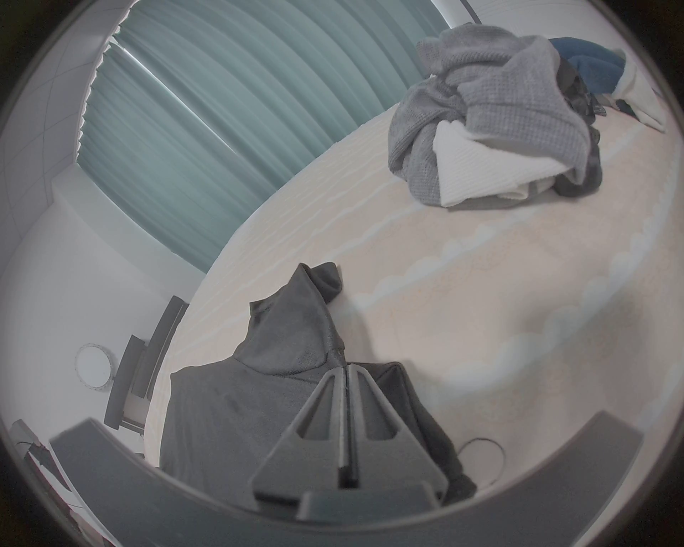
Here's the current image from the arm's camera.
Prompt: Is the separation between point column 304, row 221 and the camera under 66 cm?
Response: Yes

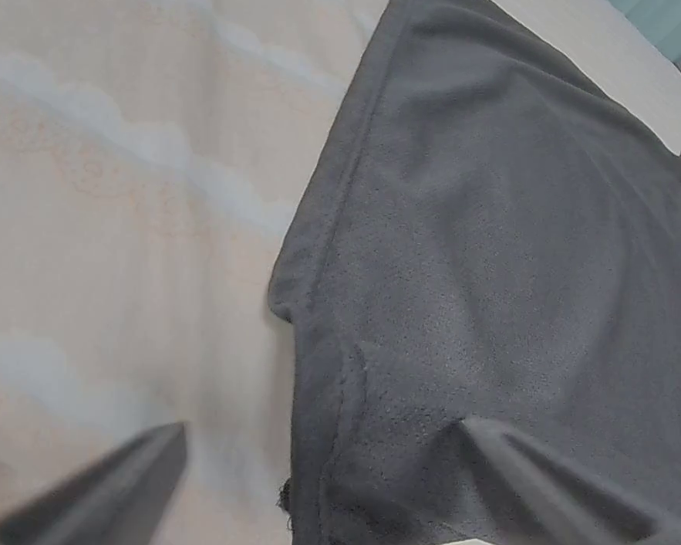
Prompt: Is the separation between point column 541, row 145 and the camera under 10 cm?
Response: No

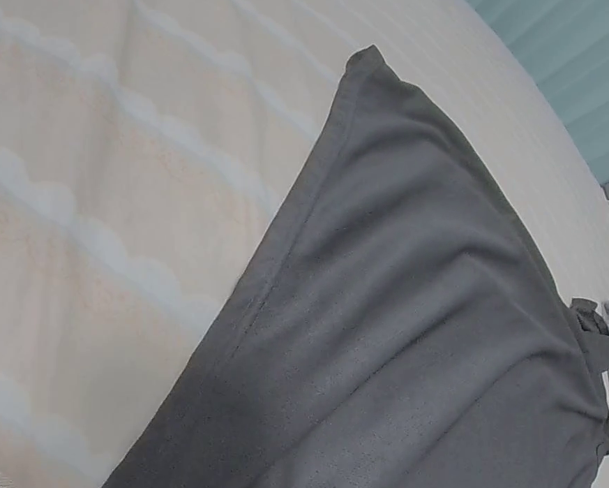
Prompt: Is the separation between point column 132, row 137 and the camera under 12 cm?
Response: No

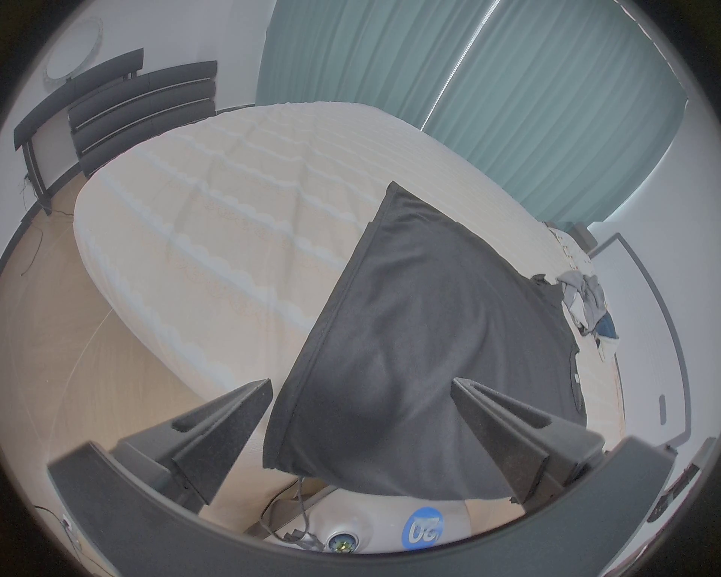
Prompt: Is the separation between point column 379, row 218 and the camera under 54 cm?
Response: Yes

